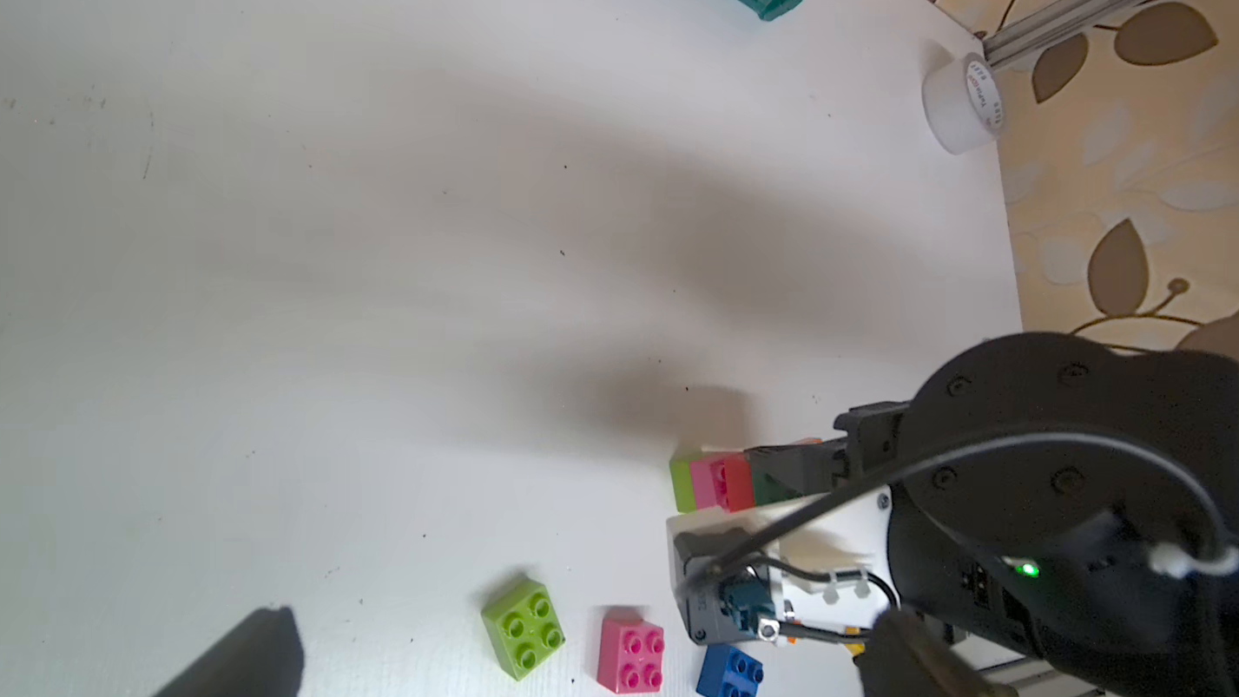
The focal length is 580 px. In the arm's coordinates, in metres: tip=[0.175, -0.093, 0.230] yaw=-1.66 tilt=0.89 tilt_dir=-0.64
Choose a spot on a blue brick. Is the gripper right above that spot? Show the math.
Blue brick: pixel (732, 675)
Spot straight below the gripper: (324, 531)
Offset right in the picture ≈ 0.242 m
Offset up in the picture ≈ -0.091 m
Picture right, in the arm's axes = (cos(yaw), sin(yaw)) = (cos(-1.66), sin(-1.66)) = (-0.089, -0.996)
Picture up, in the arm's axes = (-sin(yaw), cos(yaw)) = (0.996, -0.089)
Move = offset right * picture right + offset up * picture up = 0.242 * (-0.089, -0.996) + (-0.091) * (0.996, -0.089) = (-0.112, -0.233) m
New position = tip + move = (0.175, -0.093) + (-0.112, -0.233) = (0.063, -0.326) m
Distance to move = sqrt((-0.112)^2 + (-0.233)^2) = 0.259 m
Lined up (within 0.02 m)? 0.259 >= 0.02, so no
